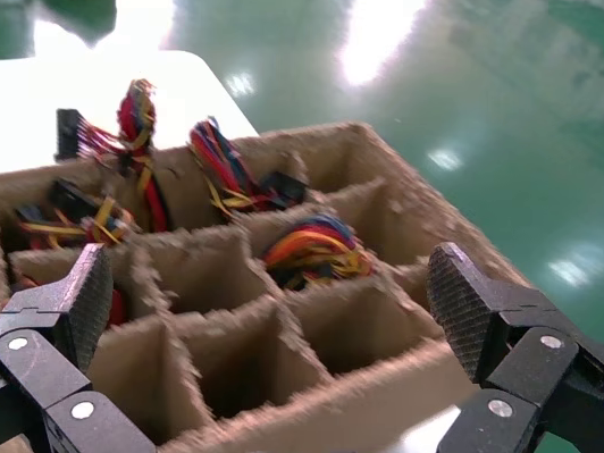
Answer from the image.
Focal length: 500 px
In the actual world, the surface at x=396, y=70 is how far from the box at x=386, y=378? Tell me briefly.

The distance is about 259.1 cm.

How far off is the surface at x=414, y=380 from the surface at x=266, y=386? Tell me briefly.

Best guess: 12.2 cm.

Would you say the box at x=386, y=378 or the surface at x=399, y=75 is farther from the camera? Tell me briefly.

The surface at x=399, y=75 lies farther out.

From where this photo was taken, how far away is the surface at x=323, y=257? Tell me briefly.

It's 41.2 cm away.

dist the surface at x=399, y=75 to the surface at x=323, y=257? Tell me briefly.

Roughly 246.3 cm in a straight line.

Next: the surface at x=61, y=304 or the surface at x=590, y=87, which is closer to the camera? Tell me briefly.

The surface at x=61, y=304 is nearer.

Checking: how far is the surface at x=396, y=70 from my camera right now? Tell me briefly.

271.6 cm.

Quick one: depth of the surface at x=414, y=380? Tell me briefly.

I'd say 35.7 cm.

